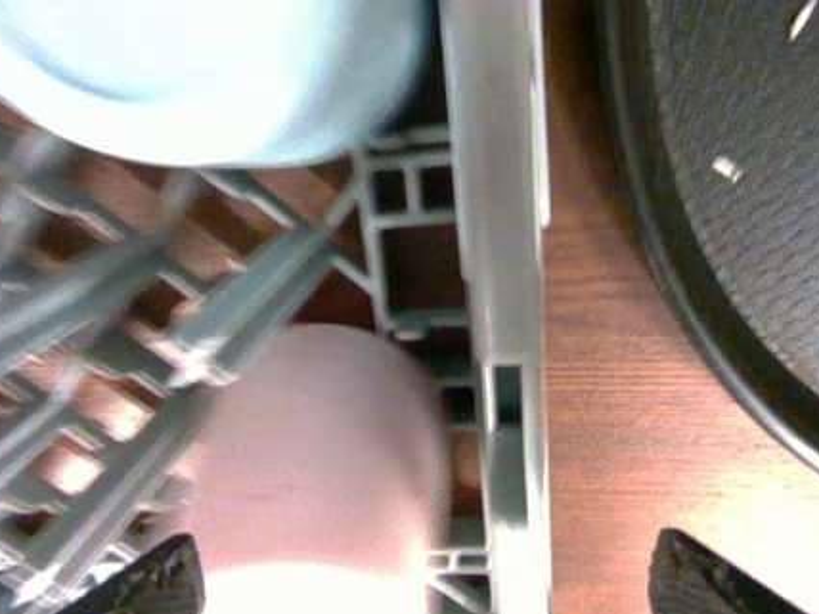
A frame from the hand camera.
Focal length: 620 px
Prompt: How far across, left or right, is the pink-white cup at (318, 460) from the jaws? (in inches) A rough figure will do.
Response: 1in to the left

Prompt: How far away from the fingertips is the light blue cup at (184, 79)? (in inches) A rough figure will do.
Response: 3in

